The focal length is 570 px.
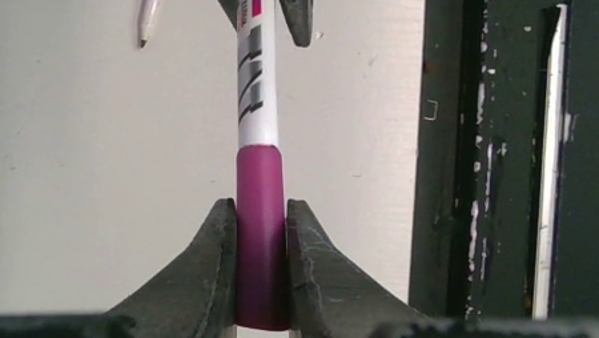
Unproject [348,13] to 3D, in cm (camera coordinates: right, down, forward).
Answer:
(3.2, -10.2, 37.4)

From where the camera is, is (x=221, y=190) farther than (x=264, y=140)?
Yes

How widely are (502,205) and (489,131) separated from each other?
0.052 m

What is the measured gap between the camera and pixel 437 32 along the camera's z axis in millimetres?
388

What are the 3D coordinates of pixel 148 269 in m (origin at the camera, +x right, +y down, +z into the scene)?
(-0.098, 0.065, 0.367)

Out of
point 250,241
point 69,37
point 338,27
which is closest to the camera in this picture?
point 250,241

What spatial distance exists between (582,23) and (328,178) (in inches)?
8.02

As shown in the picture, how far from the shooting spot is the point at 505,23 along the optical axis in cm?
38.8

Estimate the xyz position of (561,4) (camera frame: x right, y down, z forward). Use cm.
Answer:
(17.8, -11.2, 39.2)

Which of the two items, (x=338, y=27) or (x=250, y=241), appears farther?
(x=338, y=27)

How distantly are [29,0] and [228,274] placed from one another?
31.5cm

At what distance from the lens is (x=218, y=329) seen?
2.99 inches

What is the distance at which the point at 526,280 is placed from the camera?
15.93 inches

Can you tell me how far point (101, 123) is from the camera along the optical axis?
1.165 ft

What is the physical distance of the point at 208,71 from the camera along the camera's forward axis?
0.363 meters

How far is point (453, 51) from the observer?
392mm

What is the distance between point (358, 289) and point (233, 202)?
0.185 feet

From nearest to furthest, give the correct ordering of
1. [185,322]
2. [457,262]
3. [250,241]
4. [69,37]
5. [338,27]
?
[185,322]
[250,241]
[69,37]
[338,27]
[457,262]

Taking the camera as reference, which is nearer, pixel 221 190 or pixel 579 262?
pixel 221 190

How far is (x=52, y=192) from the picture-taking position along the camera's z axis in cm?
35.4

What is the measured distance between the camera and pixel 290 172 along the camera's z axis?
37.6 cm

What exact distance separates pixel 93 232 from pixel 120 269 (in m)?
0.029

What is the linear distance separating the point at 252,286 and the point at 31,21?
11.59 inches
